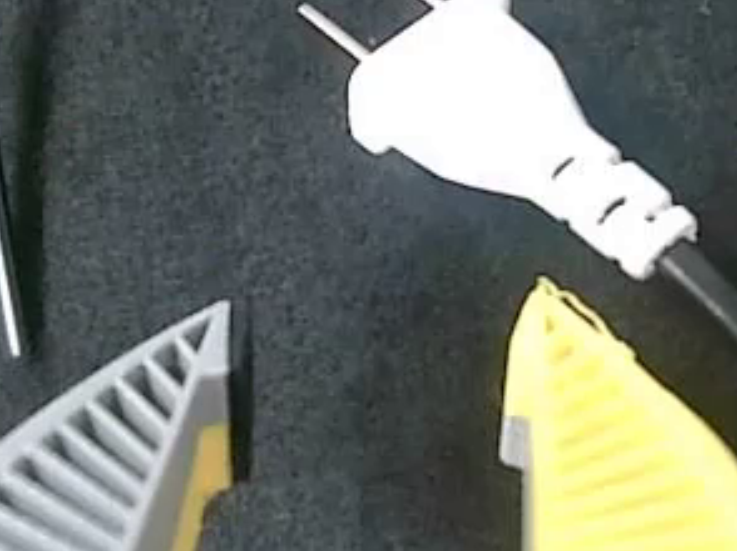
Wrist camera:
depth from camera for the white two-prong plug at (487, 101)
(Unit: cm) Return JSON.

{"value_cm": 12.7}

Calculate the distance from the white two-prong plug at (487, 101) to the point at (261, 96). (Unit: cm) Return JSON.

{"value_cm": 4.0}

Distance of the point at (194, 296) from the lens (cm)? Return JSON.

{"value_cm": 15.6}

Depth to the point at (141, 464), please. (Unit: cm) Return JSON.

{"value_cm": 10.2}

Compare the depth of the point at (658, 454) and the point at (605, 13). Which is farther? Return JSON.

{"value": "point at (605, 13)"}

Checking: how far is the point at (144, 126) from the point at (658, 454) (cm)? Return JSON.

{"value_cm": 8.7}

